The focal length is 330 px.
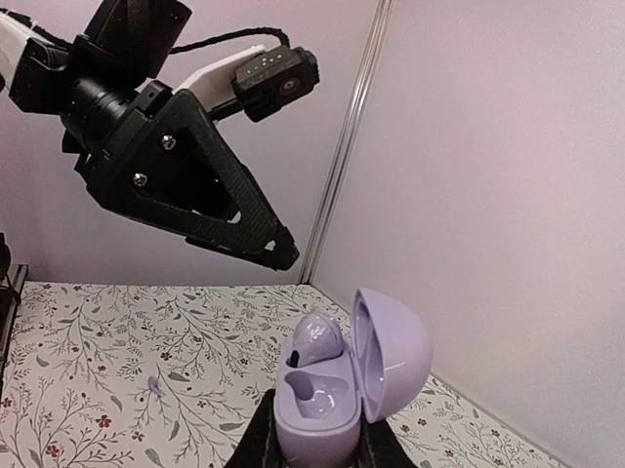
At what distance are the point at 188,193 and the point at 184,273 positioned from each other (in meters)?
0.626

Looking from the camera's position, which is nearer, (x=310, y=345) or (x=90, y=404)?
(x=310, y=345)

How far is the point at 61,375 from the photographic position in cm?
32.1

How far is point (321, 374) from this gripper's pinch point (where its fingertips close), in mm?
25

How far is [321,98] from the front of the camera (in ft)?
2.639

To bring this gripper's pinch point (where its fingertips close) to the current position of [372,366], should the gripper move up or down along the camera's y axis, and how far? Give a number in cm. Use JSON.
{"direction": "up", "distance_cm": 2.2}

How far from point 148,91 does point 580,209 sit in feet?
1.994

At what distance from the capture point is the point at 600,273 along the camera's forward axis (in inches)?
15.74

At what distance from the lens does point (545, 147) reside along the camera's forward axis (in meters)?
0.486

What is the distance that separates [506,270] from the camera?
536 millimetres

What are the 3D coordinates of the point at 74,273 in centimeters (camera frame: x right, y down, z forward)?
(-51.0, 8.8, 58.2)

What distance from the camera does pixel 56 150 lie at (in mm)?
492

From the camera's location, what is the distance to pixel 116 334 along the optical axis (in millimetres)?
449

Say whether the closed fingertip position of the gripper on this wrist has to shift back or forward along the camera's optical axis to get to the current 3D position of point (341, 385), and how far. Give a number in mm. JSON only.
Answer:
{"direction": "back", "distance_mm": 20}

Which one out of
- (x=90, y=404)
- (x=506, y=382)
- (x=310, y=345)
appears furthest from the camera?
(x=506, y=382)

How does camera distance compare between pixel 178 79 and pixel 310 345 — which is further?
pixel 178 79

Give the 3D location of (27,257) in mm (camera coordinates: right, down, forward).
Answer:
(-589, 53, 510)

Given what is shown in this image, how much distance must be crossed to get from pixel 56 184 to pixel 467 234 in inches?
32.06

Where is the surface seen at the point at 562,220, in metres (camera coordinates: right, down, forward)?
(0.427, -0.020, 0.459)

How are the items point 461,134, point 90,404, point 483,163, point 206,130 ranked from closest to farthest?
point 206,130
point 90,404
point 483,163
point 461,134

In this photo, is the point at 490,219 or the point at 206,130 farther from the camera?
the point at 490,219

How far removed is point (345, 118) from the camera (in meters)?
0.866

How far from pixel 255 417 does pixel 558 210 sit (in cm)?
59.4

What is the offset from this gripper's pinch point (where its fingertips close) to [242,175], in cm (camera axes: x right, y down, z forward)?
(-3.2, -7.7, 4.6)

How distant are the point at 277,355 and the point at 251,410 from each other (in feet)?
0.494

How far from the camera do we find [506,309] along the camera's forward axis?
1.725 ft

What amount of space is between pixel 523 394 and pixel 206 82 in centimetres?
65.6
